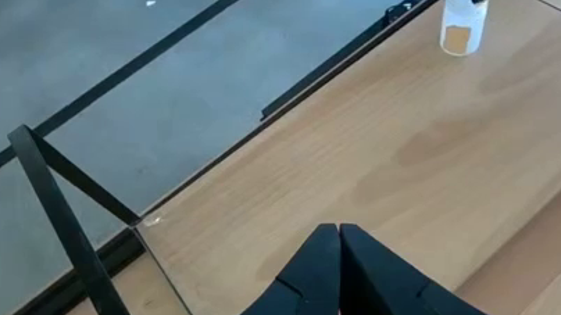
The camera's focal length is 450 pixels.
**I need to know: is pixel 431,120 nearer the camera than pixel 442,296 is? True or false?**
False.

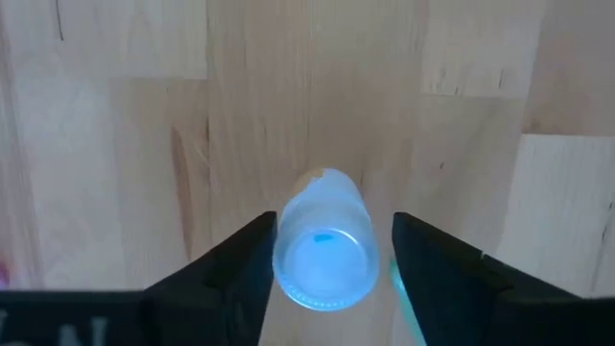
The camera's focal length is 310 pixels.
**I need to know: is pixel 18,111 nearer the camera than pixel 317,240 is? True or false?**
False.

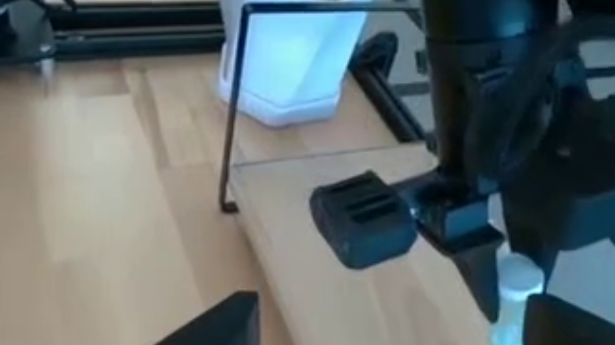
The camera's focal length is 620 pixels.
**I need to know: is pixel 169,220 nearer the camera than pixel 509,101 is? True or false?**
False.

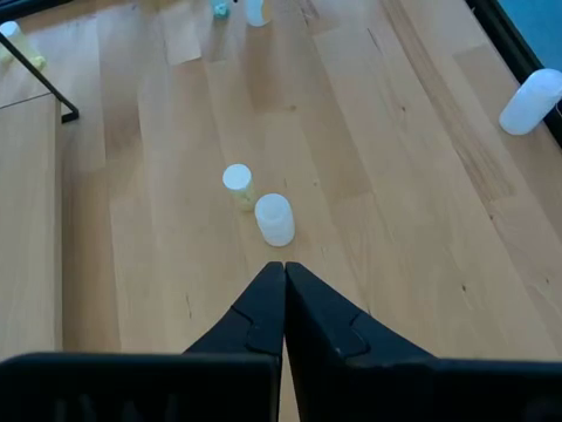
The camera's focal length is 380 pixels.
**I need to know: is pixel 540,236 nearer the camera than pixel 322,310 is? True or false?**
False.

